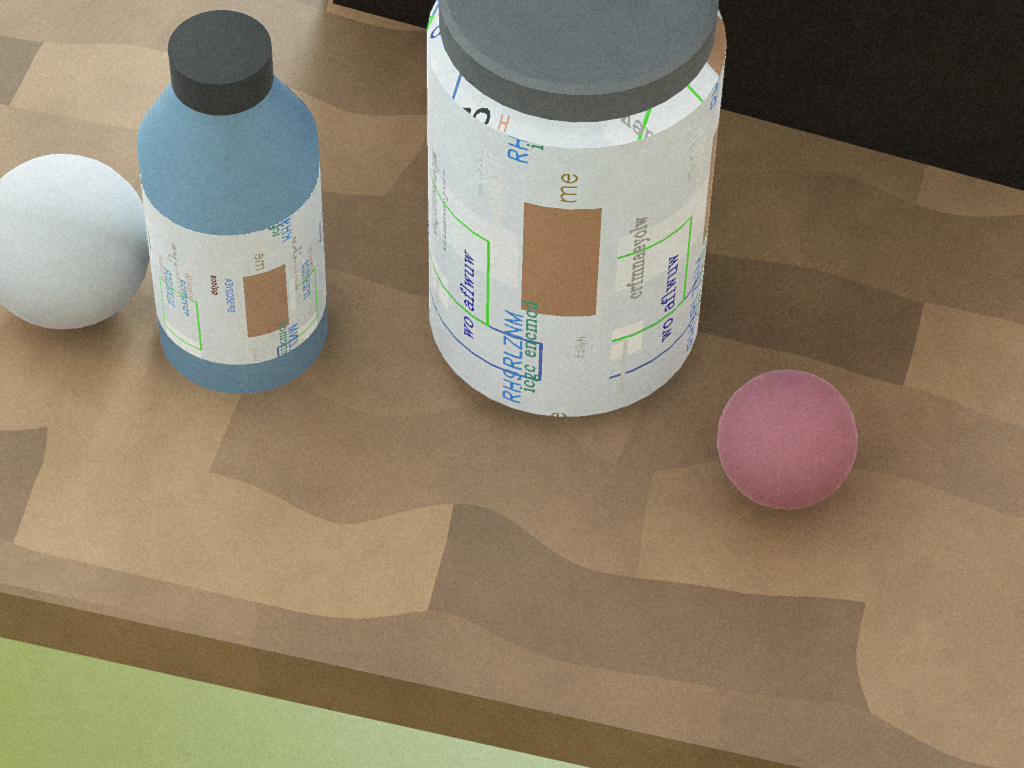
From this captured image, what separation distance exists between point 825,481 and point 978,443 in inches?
2.66

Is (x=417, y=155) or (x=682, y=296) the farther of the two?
(x=417, y=155)

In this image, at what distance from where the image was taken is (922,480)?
37.24 inches

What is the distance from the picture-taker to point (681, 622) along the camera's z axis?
91.2 cm

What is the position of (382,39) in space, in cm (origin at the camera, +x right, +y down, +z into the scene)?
(-4.5, -12.0, 106.0)

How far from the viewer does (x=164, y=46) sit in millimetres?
1056

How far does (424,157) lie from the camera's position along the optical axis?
3.367 ft

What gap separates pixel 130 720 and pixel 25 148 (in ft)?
2.553

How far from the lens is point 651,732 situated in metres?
0.890

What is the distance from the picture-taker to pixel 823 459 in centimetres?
90.9

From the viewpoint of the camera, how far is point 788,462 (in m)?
0.908

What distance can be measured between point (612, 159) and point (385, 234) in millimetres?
162

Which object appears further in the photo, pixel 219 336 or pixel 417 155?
pixel 417 155

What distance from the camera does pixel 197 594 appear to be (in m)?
0.915

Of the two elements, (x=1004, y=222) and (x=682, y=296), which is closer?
(x=682, y=296)

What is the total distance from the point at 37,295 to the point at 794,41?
263 millimetres

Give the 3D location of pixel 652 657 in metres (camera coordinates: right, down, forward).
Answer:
(0.042, 0.081, 0.904)
